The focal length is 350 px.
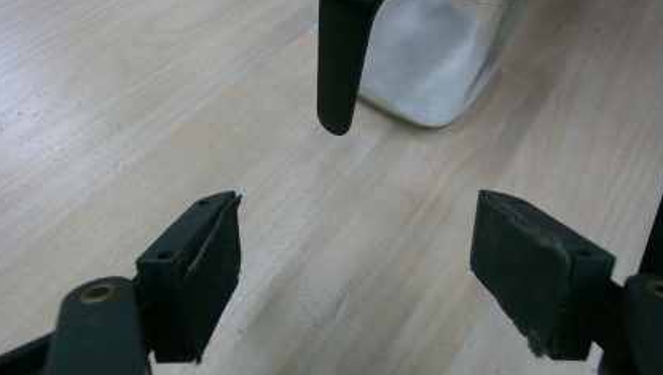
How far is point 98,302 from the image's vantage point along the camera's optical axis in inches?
2.34

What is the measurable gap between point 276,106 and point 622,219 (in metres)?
0.160

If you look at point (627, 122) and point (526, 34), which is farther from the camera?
point (526, 34)

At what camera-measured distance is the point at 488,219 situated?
8.8cm

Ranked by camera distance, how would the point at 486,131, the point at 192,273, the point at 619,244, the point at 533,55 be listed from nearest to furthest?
1. the point at 192,273
2. the point at 619,244
3. the point at 486,131
4. the point at 533,55

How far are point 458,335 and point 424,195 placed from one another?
0.056 metres

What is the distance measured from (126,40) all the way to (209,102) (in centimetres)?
7.5

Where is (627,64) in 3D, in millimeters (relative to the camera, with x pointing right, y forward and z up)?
(162, 189, 67)

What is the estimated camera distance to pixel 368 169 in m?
0.154

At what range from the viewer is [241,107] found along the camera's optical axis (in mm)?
172

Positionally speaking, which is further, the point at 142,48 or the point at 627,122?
the point at 142,48

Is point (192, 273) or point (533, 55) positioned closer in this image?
point (192, 273)

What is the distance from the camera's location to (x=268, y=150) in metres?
0.158

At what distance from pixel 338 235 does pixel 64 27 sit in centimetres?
20.8

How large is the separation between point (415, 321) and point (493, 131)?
9.8 centimetres

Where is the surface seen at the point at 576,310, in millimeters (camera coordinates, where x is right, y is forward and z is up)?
(45, 64, -23)

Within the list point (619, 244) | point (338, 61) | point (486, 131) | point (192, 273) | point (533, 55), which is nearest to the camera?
point (192, 273)

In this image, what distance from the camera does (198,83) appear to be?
180 mm

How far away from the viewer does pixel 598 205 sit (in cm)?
14.6

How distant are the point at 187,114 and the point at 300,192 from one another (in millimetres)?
73

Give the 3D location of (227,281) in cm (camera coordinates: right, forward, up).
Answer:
(-2.6, 8.6, -2.4)

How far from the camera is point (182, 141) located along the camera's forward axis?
161 mm

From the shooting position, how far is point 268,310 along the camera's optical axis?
123mm
